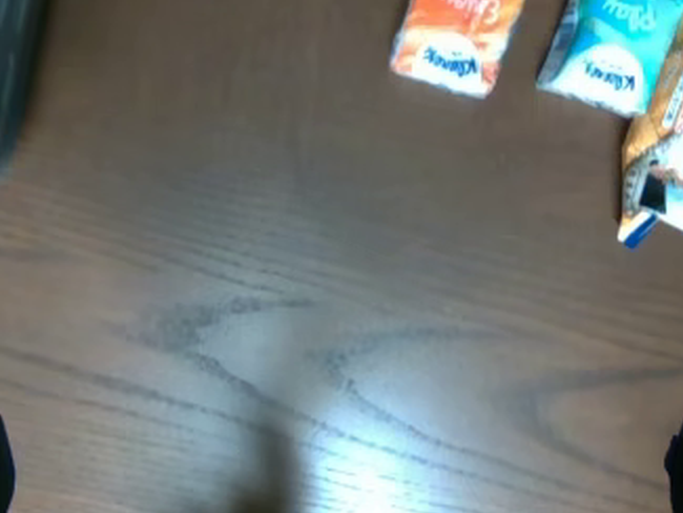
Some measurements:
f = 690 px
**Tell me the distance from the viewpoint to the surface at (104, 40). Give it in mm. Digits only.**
366

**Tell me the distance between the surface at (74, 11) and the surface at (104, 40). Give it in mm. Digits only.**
22

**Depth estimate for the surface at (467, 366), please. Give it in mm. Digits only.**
393

